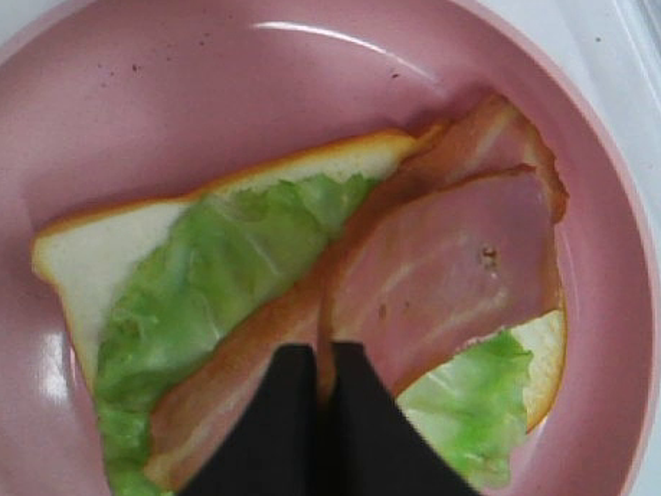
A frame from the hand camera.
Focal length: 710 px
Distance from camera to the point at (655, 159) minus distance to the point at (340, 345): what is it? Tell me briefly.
The range offset of the point at (655, 159) beyond the point at (340, 345) is 12.4 cm.
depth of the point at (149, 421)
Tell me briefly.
Measured from the camera, the point at (149, 421) is 17.3 cm away.
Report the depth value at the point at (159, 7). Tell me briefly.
The point at (159, 7) has a depth from the camera of 17.4 cm.
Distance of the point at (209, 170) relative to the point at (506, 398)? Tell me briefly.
Measured point to point, the point at (506, 398) and the point at (209, 170) are 10.4 cm apart.
